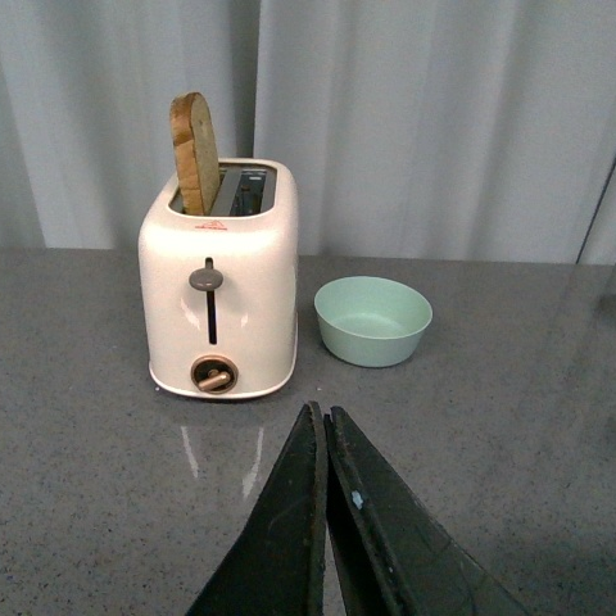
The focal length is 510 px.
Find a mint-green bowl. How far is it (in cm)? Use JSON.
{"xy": [374, 320], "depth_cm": 57.7}
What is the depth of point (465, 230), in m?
0.708
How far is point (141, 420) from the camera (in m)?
0.439
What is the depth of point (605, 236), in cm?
71.8
